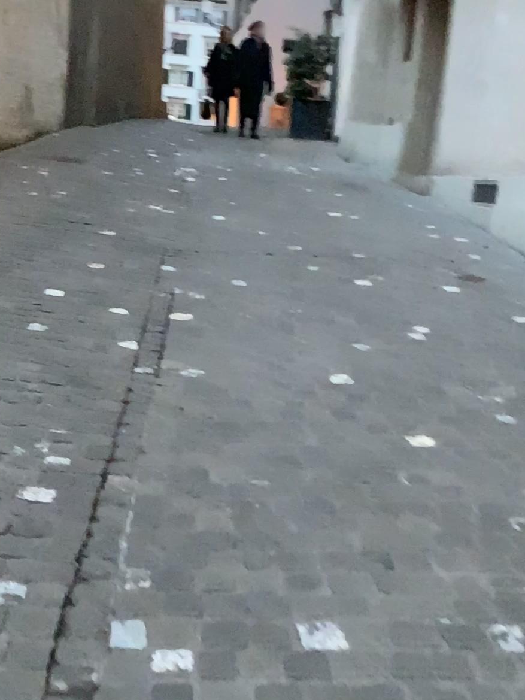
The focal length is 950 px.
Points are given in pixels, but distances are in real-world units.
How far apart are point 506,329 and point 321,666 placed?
303 cm

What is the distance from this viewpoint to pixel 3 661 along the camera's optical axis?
6.36 ft

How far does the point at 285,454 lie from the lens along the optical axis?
3084mm

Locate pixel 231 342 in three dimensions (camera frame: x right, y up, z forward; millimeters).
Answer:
(-135, 32, 4212)

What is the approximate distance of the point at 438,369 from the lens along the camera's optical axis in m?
4.05

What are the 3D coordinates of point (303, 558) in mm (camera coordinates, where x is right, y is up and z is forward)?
(108, -541, 2447)

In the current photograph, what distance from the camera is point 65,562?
235 cm

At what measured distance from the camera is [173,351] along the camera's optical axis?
4034 millimetres

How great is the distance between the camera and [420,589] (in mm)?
2328

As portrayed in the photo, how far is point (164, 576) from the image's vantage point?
233cm

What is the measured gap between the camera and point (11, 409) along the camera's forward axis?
10.6 feet

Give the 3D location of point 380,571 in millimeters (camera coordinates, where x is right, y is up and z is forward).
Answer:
(300, -564, 2400)

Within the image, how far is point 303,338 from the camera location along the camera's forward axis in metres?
4.35
